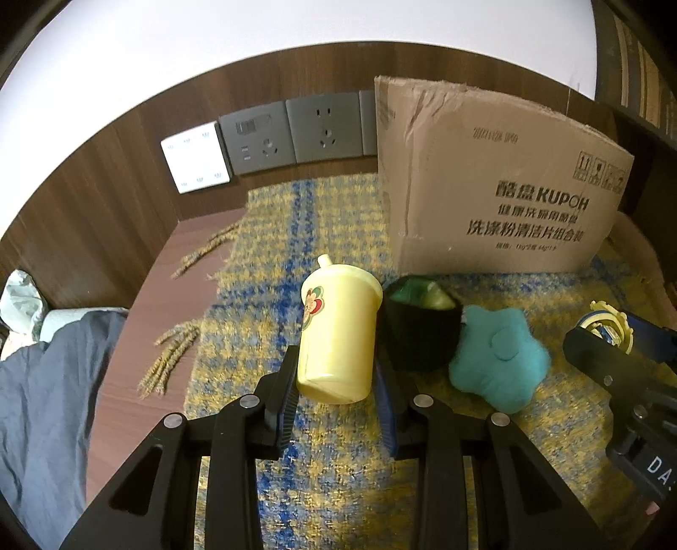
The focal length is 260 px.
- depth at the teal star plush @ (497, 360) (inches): 5
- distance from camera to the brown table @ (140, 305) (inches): 10
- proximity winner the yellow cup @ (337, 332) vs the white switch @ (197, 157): yellow cup
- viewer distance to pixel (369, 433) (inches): 5
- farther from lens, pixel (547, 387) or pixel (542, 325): pixel (542, 325)
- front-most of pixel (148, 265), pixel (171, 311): pixel (171, 311)
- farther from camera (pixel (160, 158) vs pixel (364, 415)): pixel (160, 158)
